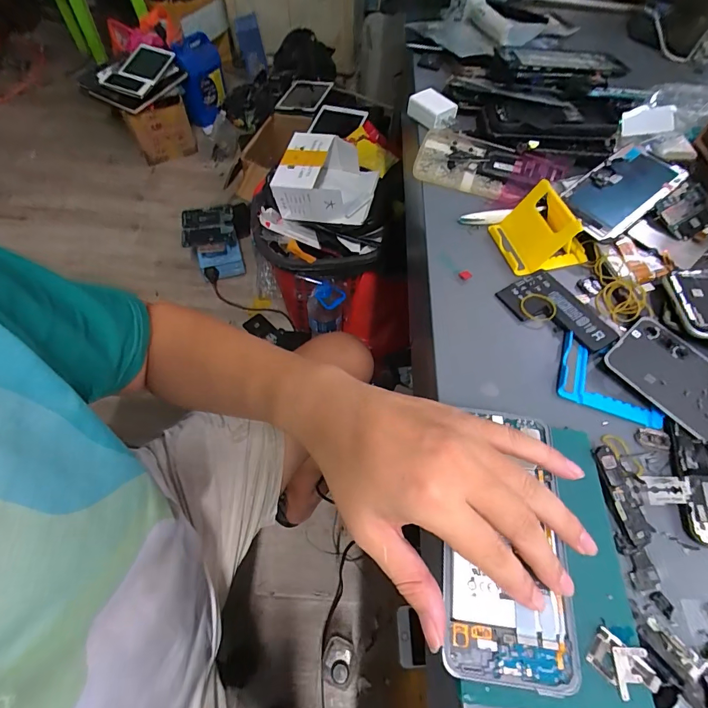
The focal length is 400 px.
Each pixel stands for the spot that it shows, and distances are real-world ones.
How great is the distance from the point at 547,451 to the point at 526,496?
0.112 ft

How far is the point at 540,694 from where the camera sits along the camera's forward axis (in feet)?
0.709

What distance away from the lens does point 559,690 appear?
21.5 centimetres

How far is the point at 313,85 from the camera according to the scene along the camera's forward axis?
152.6 centimetres

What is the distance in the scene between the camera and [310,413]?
0.258m

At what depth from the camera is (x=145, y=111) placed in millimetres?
1415

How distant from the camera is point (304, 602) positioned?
86.3cm

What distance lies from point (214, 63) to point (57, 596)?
195.8 cm

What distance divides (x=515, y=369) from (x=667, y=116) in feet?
1.178

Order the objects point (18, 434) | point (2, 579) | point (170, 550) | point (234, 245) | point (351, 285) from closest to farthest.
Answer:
point (2, 579) → point (18, 434) → point (170, 550) → point (351, 285) → point (234, 245)

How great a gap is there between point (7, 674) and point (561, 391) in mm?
385

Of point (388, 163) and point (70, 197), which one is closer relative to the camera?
point (388, 163)

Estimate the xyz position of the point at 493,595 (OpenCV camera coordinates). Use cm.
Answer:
(8.4, 14.6, 23.8)

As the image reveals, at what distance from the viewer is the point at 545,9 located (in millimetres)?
694

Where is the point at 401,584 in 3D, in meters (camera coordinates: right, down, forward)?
(0.027, 0.132, 0.226)

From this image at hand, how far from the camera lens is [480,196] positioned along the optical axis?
0.442m

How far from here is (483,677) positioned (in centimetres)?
21.9

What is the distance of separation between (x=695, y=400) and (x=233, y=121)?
1.781 m

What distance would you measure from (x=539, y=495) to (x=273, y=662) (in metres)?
0.826

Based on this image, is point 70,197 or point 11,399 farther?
point 70,197

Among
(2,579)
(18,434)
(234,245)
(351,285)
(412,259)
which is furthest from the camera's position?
(234,245)

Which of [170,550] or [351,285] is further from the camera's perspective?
[351,285]

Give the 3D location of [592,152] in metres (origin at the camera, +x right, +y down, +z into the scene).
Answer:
(0.275, -0.232, 0.457)
